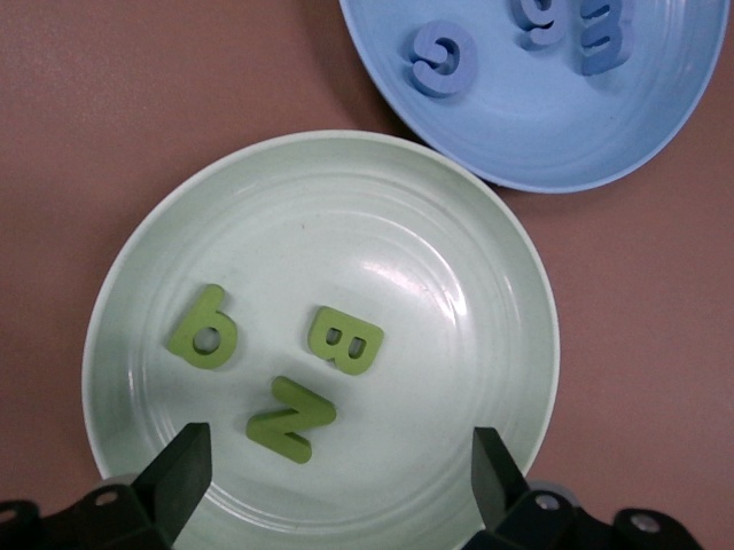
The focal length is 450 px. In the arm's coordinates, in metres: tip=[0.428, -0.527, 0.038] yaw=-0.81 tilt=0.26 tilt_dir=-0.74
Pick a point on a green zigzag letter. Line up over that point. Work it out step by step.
Green zigzag letter: pixel (273, 430)
Going straight down, the gripper lands at: (328, 417)
Error right in the image ≈ -0.024 m
Error up in the image ≈ -0.003 m
Image right, in the arm's axes = (cos(yaw), sin(yaw)) = (cos(-0.81), sin(-0.81)) = (0.689, -0.724)
Image up, in the arm's axes = (-sin(yaw), cos(yaw)) = (0.724, 0.689)
Move = error right × image right + error up × image up = -0.024 × (0.689, -0.724) + (-0.003) × (0.724, 0.689) = (-0.019, 0.015) m
New position = tip + move = (0.428, -0.527) + (-0.019, 0.015) = (0.409, -0.512) m
Length of the move = √((-0.019)² + 0.015²) = 0.024 m
Lined up already (within 0.02 m)? 0.024 ≥ 0.02, so no
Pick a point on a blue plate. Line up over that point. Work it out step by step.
Blue plate: pixel (533, 125)
Going straight down, the gripper lands at: (328, 417)
Error right in the image ≈ 0.107 m
Error up in the image ≈ 0.133 m
Image right, in the arm's axes = (cos(yaw), sin(yaw)) = (cos(-0.81), sin(-0.81)) = (0.689, -0.724)
Image up, in the arm's axes = (-sin(yaw), cos(yaw)) = (0.724, 0.689)
Move = error right × image right + error up × image up = 0.107 × (0.689, -0.724) + 0.133 × (0.724, 0.689) = (0.170, 0.014) m
New position = tip + move = (0.428, -0.527) + (0.170, 0.014) = (0.598, -0.513) m
Length of the move = √(0.170² + 0.014²) = 0.171 m
Lined up already (within 0.02 m)? 0.171 ≥ 0.02, so no
